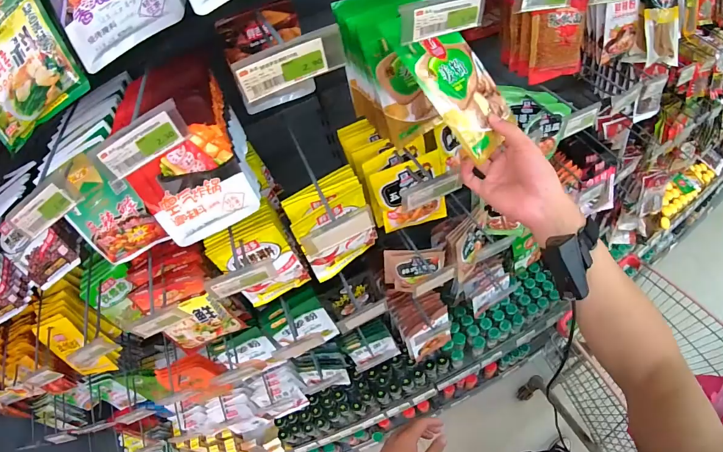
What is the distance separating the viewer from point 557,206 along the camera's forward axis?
363 mm

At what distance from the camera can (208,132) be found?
1.252ft

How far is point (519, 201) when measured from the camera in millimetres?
382

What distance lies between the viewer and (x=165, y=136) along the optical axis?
305 mm

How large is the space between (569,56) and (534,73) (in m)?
0.073

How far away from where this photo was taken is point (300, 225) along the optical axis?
0.547m

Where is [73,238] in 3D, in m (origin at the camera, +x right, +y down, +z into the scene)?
(-0.475, 0.019, 0.484)

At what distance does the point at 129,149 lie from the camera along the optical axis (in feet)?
0.973

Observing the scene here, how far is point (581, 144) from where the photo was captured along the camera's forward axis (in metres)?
0.838

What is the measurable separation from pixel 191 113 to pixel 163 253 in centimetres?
30.1

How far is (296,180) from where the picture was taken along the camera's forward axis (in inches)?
31.09

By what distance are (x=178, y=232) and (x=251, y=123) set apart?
11.79 inches

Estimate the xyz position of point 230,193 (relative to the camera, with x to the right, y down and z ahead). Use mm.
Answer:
(-160, -40, 437)

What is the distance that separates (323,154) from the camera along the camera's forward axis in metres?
0.819

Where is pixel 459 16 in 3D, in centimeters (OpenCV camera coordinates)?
(10.0, -21.7, 33.3)
